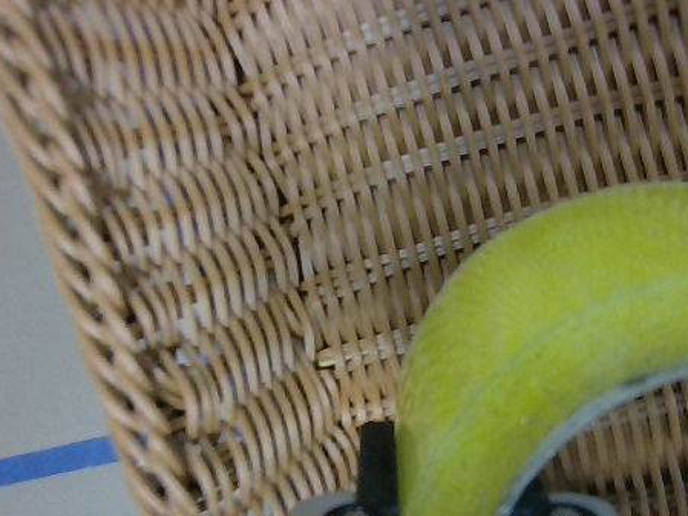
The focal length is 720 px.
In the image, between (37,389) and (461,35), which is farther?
(37,389)

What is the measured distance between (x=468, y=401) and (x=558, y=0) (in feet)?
0.440

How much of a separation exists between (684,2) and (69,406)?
0.786 ft

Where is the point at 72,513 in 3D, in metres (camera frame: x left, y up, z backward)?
(0.101, -0.096, -0.270)

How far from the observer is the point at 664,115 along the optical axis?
19.9cm

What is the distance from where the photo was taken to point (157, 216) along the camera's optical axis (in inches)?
7.64

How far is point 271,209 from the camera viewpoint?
0.728 ft

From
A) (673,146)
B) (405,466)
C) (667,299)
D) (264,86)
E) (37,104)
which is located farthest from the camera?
(264,86)

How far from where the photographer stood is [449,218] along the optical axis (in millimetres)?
215

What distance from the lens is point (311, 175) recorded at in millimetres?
221

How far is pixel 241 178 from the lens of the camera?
0.216 metres

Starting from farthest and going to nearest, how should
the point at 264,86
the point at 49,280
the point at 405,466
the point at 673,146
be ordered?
1. the point at 49,280
2. the point at 264,86
3. the point at 673,146
4. the point at 405,466

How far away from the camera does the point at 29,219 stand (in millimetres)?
257

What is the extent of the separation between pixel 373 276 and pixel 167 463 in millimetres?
80

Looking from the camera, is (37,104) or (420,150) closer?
(37,104)

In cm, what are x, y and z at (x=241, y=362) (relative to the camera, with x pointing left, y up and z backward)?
(2.9, -2.9, -20.2)

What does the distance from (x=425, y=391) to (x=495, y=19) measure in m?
0.121

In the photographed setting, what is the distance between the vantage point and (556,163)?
0.205 m

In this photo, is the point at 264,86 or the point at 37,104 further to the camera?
the point at 264,86

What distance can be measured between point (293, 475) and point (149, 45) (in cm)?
12.8

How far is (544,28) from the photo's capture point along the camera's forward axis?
20.2 centimetres

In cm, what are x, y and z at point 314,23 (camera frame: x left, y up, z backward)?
(0.8, 6.9, -21.5)
